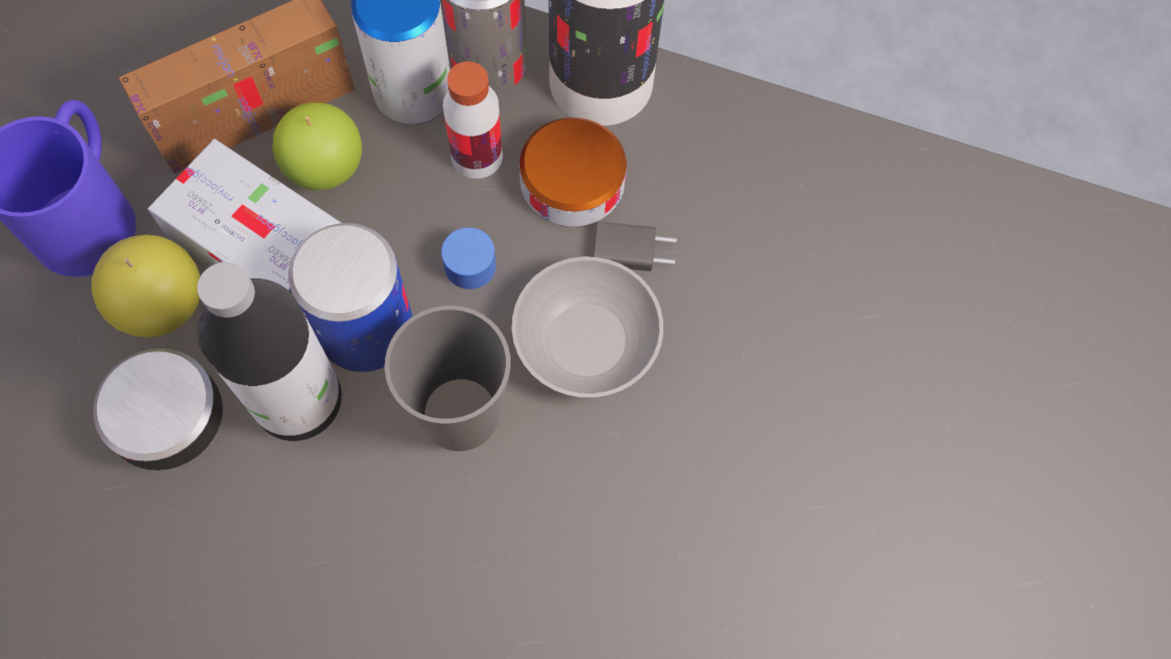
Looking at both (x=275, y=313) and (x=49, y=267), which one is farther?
(x=49, y=267)

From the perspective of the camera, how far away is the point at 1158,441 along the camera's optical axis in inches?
34.42

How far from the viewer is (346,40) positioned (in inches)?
39.02

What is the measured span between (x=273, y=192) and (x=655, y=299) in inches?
11.63

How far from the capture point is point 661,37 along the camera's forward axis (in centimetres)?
200.3

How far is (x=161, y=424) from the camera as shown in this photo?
82.5cm

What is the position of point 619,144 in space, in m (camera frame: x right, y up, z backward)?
(0.027, 0.148, -0.922)

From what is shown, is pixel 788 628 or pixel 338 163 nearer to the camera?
pixel 788 628

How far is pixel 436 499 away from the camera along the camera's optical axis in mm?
845

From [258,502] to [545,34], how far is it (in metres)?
0.459

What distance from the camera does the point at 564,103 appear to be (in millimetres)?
960

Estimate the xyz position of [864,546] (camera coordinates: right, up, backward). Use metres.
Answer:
(0.203, -0.158, -0.839)

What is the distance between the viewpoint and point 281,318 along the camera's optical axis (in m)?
0.718

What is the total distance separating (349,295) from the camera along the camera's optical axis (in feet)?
2.571

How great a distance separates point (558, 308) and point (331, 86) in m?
0.268

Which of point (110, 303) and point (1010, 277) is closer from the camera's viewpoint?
point (110, 303)

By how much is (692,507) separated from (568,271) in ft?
0.660

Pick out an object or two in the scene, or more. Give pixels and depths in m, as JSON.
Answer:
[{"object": "bowl", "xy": [587, 327], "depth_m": 0.894}, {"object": "cup", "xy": [450, 374], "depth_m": 0.866}]
